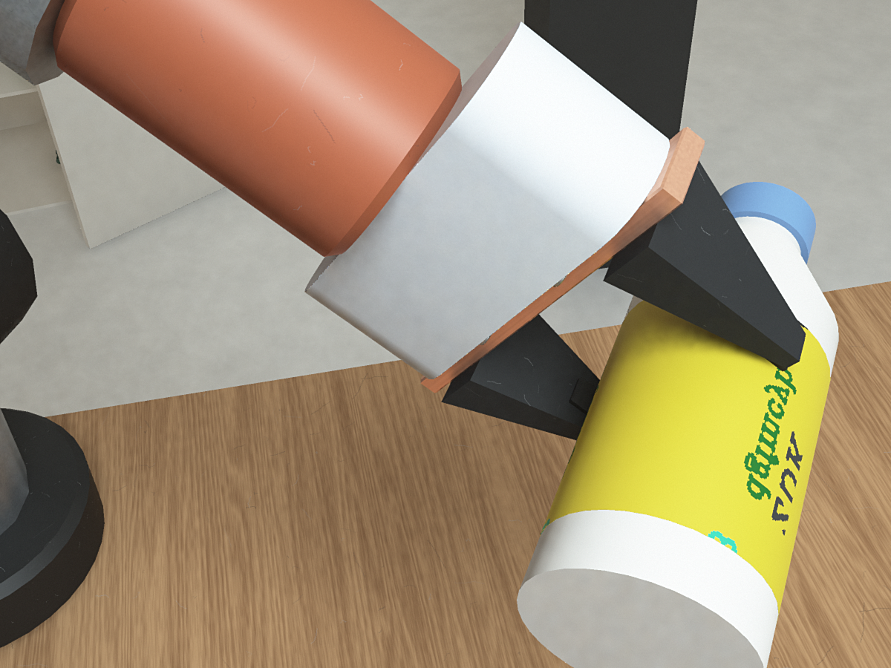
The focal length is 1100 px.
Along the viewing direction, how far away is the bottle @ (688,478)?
It's 23.7 cm away.
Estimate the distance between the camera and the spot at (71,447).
Depth: 48.4 cm.
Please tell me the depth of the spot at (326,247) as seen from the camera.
Estimated at 25.5 cm.
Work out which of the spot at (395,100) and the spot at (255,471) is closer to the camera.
The spot at (395,100) is nearer.
